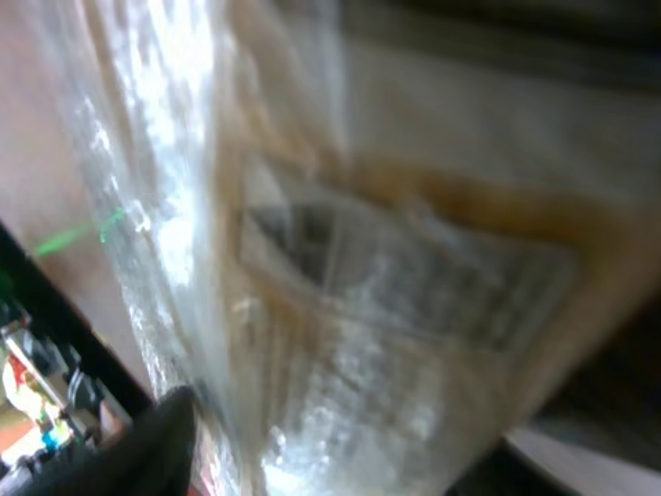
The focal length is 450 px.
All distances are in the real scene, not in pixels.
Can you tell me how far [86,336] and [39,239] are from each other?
0.334ft

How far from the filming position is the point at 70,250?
0.268m

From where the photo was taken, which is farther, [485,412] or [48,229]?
[48,229]

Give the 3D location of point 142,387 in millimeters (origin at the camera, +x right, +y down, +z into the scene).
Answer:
(-151, 112, 351)

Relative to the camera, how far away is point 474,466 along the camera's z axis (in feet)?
0.233

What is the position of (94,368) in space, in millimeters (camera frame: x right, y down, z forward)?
(-203, 103, 374)

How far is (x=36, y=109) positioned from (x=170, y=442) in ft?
0.543

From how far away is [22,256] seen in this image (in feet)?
1.347

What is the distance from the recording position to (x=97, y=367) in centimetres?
37.3

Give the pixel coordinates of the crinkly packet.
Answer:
[398,276]

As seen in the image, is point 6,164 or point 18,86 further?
point 6,164

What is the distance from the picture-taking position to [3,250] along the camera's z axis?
0.416m

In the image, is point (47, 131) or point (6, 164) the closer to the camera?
point (47, 131)

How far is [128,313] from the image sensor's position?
9.83 inches

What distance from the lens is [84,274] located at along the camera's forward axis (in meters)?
0.275

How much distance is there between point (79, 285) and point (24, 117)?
145 millimetres

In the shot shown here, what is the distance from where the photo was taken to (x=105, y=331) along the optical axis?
0.330 metres

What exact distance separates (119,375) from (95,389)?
0.109ft
